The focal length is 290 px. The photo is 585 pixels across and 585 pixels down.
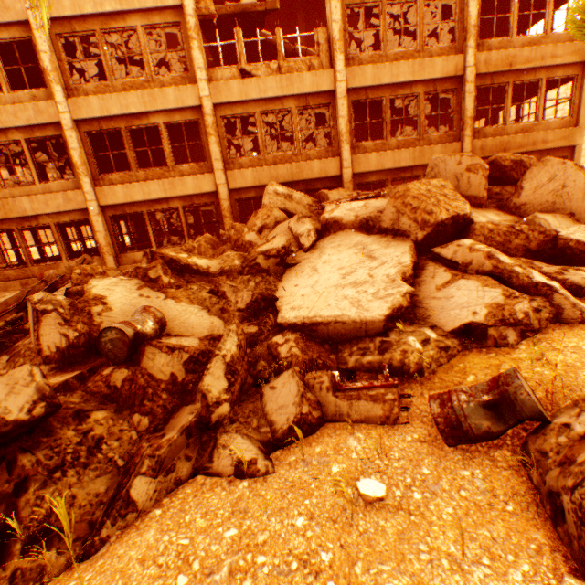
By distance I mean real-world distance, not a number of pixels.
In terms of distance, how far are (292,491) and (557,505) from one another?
206cm

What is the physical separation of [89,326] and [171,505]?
303cm

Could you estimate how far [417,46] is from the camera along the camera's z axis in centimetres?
1098

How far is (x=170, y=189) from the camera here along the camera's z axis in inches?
450

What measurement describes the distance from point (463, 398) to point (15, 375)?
4.38 metres

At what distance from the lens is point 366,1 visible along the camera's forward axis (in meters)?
10.4

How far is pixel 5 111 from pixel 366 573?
15807 millimetres

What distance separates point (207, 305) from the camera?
5.83 m

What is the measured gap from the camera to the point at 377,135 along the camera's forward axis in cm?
1864

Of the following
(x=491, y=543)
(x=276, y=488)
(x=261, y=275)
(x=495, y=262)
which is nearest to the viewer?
(x=491, y=543)

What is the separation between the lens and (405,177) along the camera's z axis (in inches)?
482

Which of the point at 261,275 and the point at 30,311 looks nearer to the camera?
the point at 30,311

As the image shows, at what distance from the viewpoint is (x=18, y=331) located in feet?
21.5

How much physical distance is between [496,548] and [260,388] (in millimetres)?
3065

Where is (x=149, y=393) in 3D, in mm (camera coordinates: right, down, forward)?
(-1875, 1324, 3834)

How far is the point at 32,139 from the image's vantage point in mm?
10742

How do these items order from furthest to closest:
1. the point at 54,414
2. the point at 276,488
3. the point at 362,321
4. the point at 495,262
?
1. the point at 495,262
2. the point at 362,321
3. the point at 54,414
4. the point at 276,488

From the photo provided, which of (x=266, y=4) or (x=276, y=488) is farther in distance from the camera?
(x=266, y=4)

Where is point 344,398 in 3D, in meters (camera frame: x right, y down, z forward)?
(0.65, 1.34, 3.68)

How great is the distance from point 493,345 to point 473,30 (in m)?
12.9

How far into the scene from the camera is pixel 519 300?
13.7 feet

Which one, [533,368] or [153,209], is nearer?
[533,368]

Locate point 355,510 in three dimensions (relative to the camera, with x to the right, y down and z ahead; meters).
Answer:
(0.54, 1.87, 2.51)
